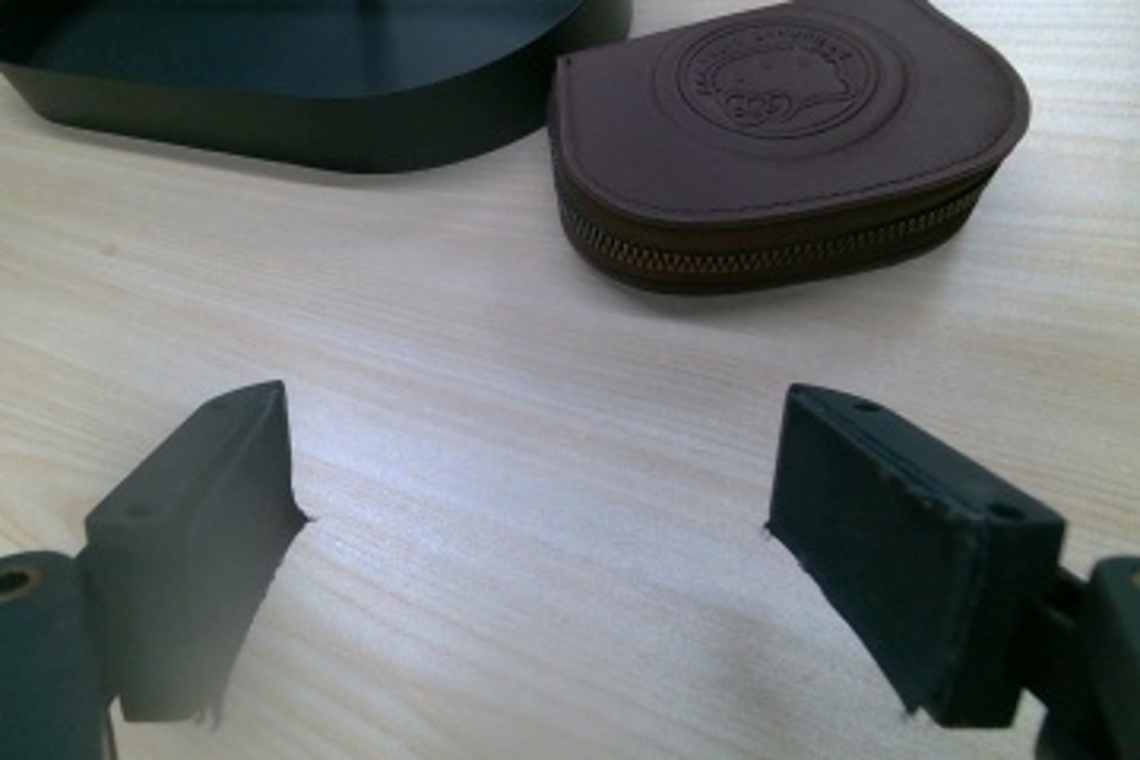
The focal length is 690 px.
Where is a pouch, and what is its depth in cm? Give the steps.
Position in the image: (786, 137)
Edges: (559, 189), (1028, 96)
Span in the image = sqrt((1028 - 559)^2 + (189 - 96)^2) = 478 px
Physical span: about 10.7 cm
Depth = focal length * physical span / span in the image = 690 * 10.7 / 478 = 15.4 cm
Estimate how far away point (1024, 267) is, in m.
0.160
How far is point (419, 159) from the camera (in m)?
0.221
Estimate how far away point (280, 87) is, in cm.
26.9
